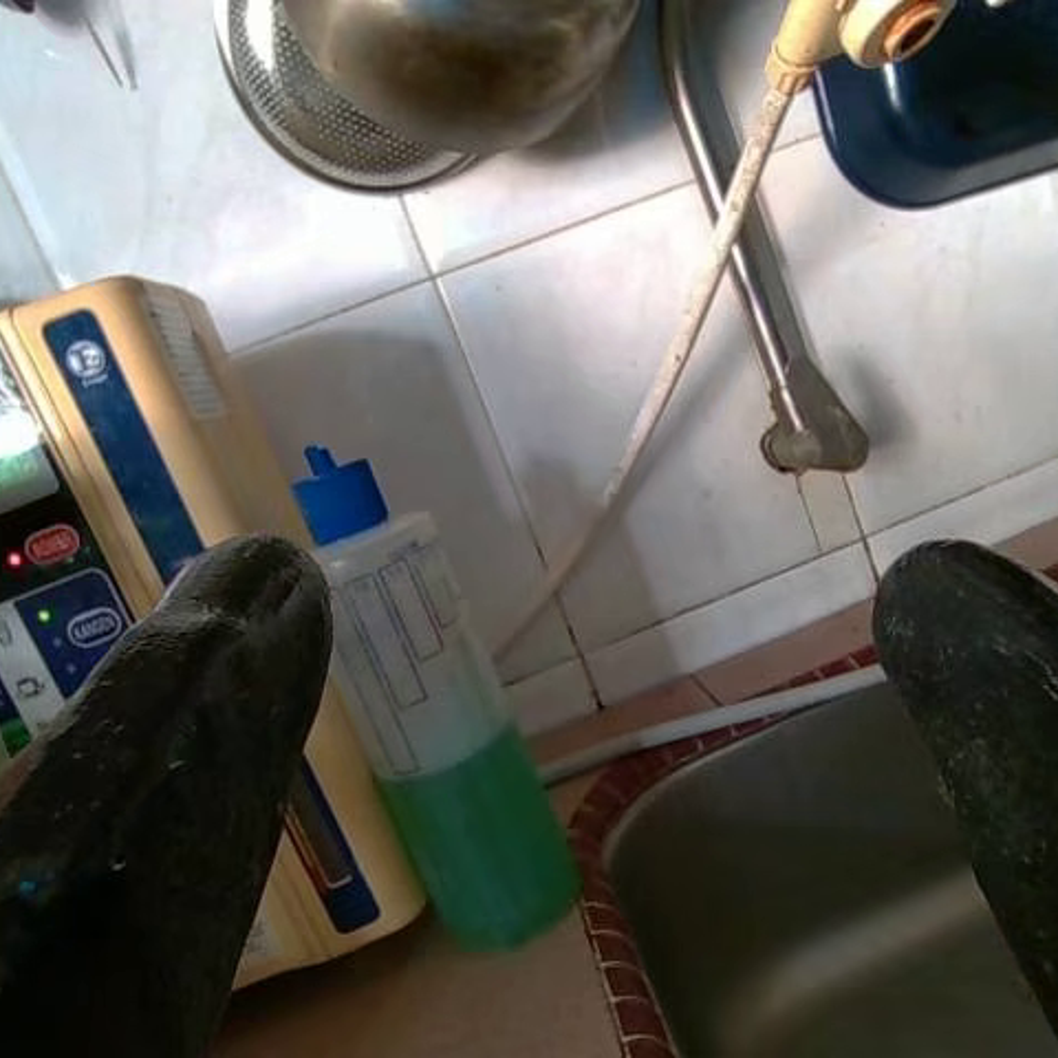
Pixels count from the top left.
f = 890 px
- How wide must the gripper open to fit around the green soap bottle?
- Looks like 58mm.
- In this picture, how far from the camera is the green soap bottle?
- It's roughly 342mm from the lens.
